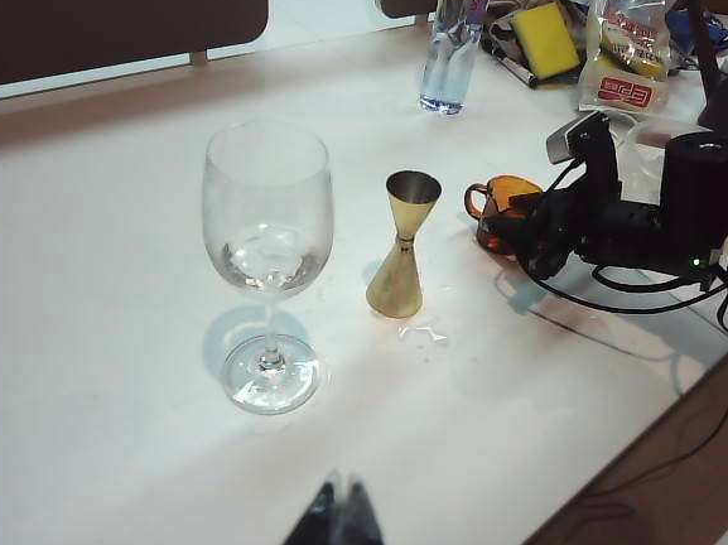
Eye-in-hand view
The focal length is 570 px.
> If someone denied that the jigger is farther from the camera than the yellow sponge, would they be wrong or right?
right
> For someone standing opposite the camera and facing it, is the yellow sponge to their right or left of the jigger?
left
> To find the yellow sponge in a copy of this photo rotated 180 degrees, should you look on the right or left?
left
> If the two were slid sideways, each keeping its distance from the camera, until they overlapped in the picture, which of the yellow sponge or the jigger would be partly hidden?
the yellow sponge
